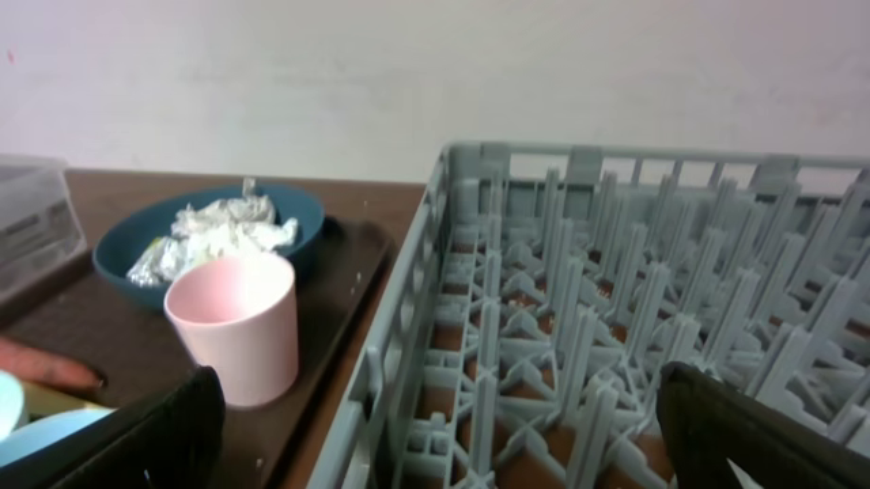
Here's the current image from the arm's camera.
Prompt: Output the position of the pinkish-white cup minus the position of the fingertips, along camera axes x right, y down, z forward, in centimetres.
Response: (-13.8, 0.5, 21.0)

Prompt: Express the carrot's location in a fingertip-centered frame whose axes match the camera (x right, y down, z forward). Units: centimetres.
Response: (-26.9, 5.2, 20.7)

